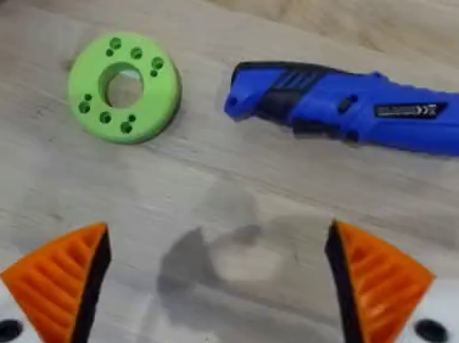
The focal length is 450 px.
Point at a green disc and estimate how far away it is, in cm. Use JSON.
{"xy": [119, 52], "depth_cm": 35.8}
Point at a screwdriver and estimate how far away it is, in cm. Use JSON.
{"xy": [360, 108], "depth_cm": 32.2}
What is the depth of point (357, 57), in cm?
36.5
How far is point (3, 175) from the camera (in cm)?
38.4
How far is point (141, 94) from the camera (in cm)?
37.4
